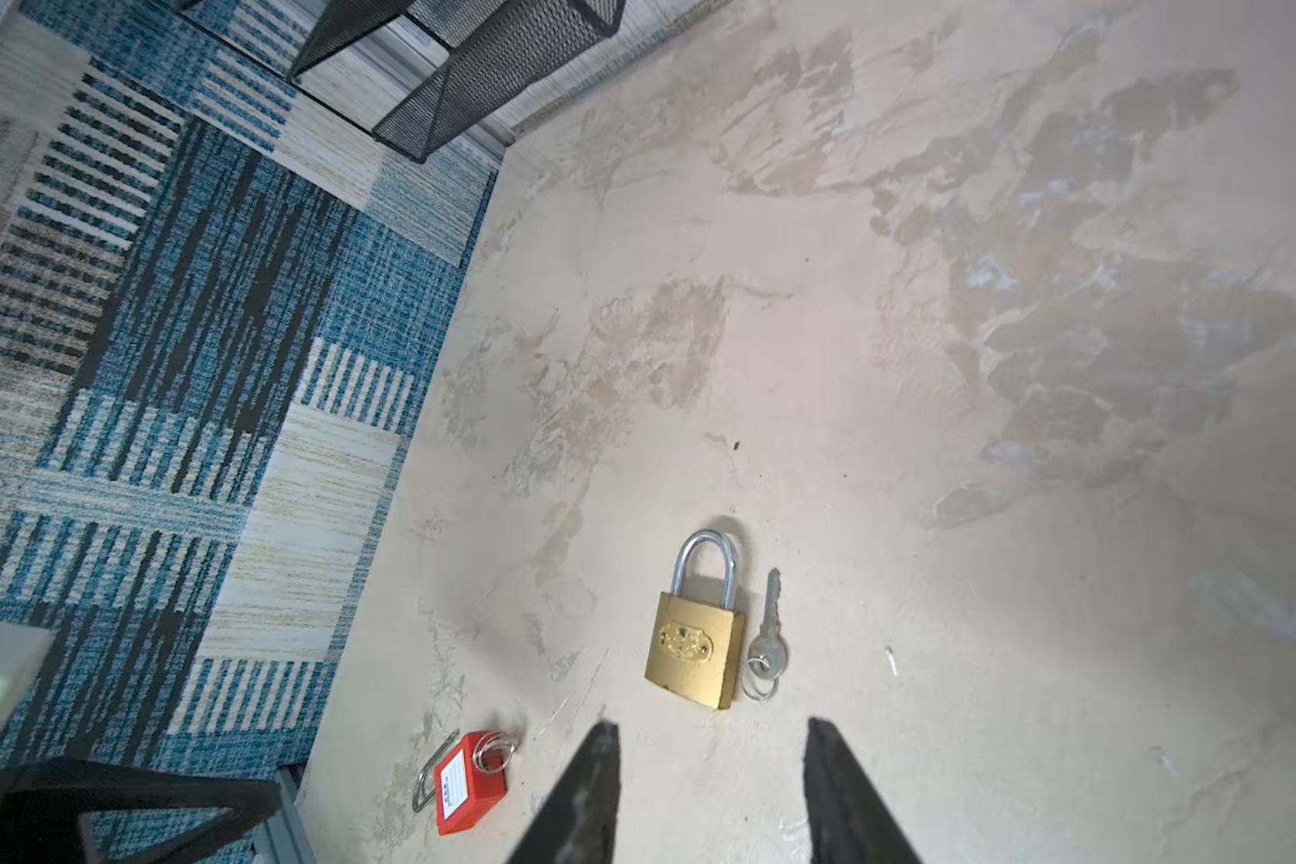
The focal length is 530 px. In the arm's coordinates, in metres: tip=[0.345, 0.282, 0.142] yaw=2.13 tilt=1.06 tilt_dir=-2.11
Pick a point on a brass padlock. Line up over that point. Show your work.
Brass padlock: at (694, 645)
Spot straight below the gripper: (931, 734)
Gap right in the picture: about -0.094 m
Gap up in the picture: about 0.032 m
Picture right, in the arm's axes = (cos(yaw), sin(yaw)) = (cos(2.13), sin(2.13)) = (-0.531, 0.848)
Picture up, in the arm's axes = (-sin(yaw), cos(yaw)) = (-0.848, -0.531)
Move = gap right * picture right + gap up * picture up = -0.094 * (-0.531, 0.848) + 0.032 * (-0.848, -0.531) = (0.023, -0.097) m
New position = tip + move = (0.345, 0.282) + (0.023, -0.097) = (0.368, 0.185) m
Distance to move = sqrt(0.023^2 + (-0.097)^2) = 0.100 m
Lined up to begin with (within 0.02 m)? 0.100 >= 0.02, so no
